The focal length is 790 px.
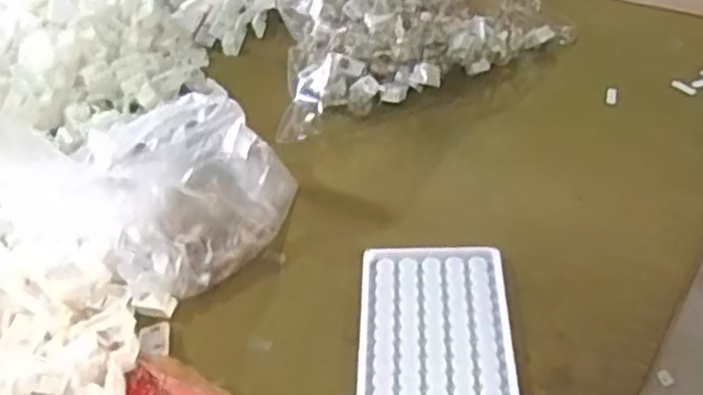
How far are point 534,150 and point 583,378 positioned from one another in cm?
22.2

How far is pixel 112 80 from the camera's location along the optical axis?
73.0 centimetres

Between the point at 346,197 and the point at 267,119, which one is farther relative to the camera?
the point at 267,119

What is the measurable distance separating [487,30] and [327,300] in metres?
0.330

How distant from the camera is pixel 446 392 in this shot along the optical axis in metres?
0.469

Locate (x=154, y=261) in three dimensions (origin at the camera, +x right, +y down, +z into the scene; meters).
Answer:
(-0.134, 0.043, 0.543)

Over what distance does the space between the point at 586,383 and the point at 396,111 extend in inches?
12.01

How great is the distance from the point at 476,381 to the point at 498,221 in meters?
0.150

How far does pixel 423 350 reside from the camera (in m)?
0.493

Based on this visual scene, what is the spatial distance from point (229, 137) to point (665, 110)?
1.243ft

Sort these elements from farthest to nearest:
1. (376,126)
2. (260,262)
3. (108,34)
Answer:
(108,34) → (376,126) → (260,262)

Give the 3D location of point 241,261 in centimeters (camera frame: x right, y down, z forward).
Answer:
(-7.8, 4.6, 57.0)

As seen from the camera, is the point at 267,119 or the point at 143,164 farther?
the point at 267,119

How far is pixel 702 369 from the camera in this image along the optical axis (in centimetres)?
128.9

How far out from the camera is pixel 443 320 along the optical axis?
509mm

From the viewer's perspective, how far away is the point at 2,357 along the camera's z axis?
458 mm

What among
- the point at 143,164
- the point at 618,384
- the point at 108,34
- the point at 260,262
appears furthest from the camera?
the point at 108,34

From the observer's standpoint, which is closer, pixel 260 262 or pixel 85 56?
pixel 260 262

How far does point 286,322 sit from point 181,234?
9.9 cm

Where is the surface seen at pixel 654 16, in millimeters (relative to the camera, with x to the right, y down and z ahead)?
(301, -180, 761)

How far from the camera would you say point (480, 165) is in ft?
2.072

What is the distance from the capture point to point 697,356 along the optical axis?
1306 mm

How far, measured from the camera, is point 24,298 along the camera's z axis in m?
0.497
